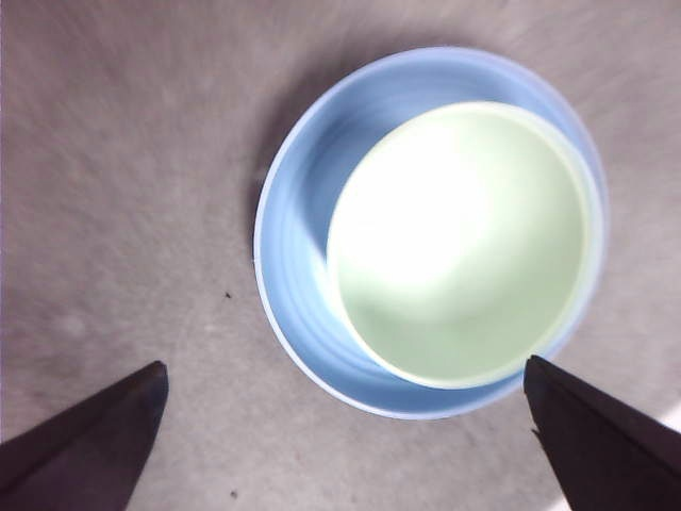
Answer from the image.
pixel column 476, row 322 z-depth: 27.2 cm
pixel column 187, row 111 depth (from camera): 25.1 cm
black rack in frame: no
can see the bowl: yes
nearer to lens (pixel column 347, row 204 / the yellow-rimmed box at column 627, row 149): no yellow-rimmed box visible
